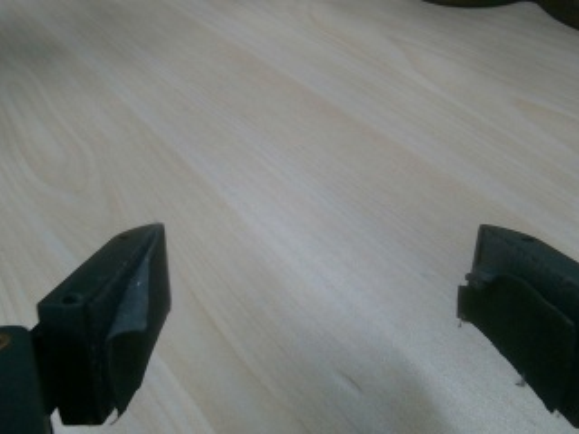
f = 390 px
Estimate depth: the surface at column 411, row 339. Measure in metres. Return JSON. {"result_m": 0.137}
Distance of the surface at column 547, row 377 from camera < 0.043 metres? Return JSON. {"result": false}
